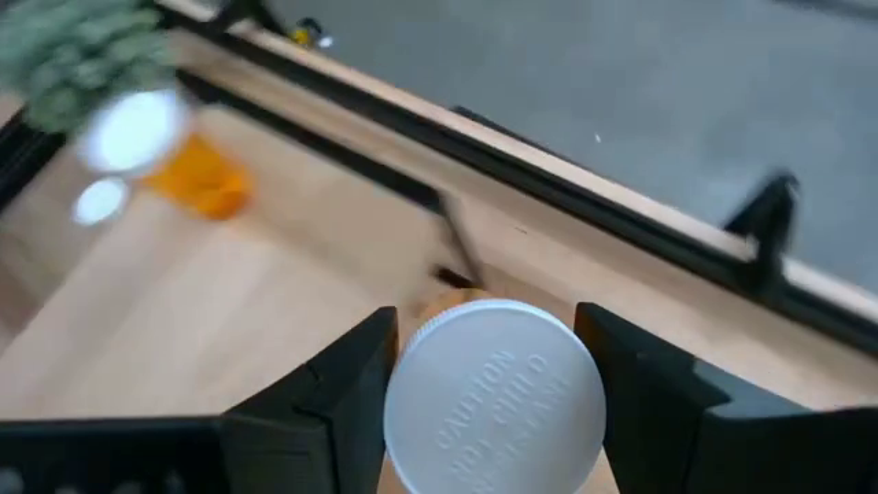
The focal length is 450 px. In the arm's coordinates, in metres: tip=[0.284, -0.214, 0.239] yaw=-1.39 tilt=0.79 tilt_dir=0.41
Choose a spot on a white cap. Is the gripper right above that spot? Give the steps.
White cap: at (494, 400)
Spot straight below the gripper: (491, 322)
Offset right in the image ≈ 0.002 m
Offset up in the image ≈ -0.020 m
Image right, in the arm's axes = (cos(yaw), sin(yaw)) = (cos(-1.39), sin(-1.39)) = (0.180, -0.984)
Image up, in the arm's axes = (-sin(yaw), cos(yaw)) = (0.984, 0.180)
Move = offset right * image right + offset up * image up = 0.002 * (0.180, -0.984) + (-0.020) * (0.984, 0.180) = (-0.019, -0.006) m
Goal = tip + move = (0.284, -0.214) + (-0.019, -0.006) = (0.265, -0.220) m
Length of the move = sqrt((-0.019)^2 + (-0.006)^2) = 0.01992 m
Lined up (within 0.02 m)? 0.01992 < 0.02, so yes
